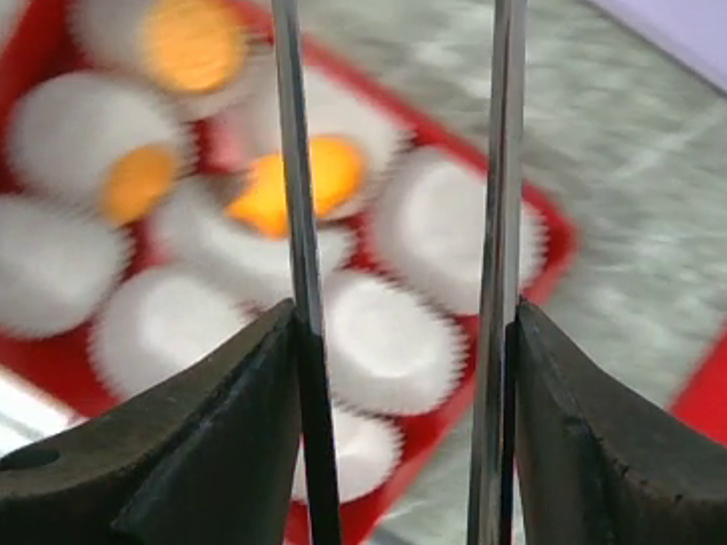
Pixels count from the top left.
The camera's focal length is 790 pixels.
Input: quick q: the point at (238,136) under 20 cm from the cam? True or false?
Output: False.
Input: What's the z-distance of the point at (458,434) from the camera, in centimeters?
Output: 42.0 cm.
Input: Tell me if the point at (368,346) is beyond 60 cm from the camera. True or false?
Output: False.
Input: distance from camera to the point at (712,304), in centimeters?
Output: 38.3 cm.
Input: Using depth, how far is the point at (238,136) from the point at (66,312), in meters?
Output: 0.126 m.
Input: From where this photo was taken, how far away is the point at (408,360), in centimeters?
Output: 40.4 cm.
